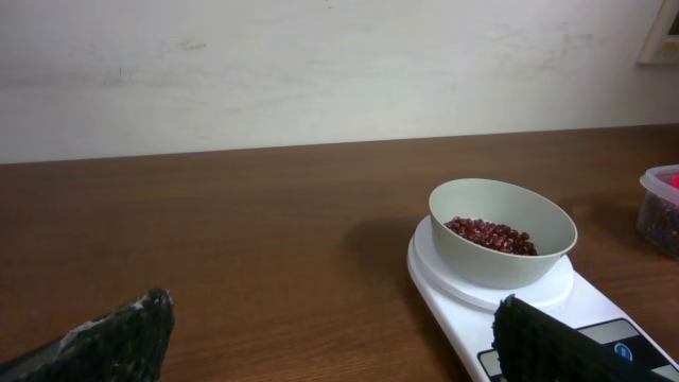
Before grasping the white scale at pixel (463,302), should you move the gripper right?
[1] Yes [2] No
[1]
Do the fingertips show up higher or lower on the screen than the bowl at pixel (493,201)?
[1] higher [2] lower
[2]
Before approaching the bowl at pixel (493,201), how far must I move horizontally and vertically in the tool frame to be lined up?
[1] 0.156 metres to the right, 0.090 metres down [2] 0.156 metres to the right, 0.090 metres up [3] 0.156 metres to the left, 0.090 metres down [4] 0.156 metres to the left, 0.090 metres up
[1]
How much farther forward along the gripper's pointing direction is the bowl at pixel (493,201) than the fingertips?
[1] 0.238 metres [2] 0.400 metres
[1]
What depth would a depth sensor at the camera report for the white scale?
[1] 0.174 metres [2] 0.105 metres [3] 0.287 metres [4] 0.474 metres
[3]
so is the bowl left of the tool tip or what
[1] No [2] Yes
[1]
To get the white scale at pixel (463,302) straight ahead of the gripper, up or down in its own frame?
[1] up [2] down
[2]
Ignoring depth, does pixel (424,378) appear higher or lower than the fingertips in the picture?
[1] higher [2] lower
[2]
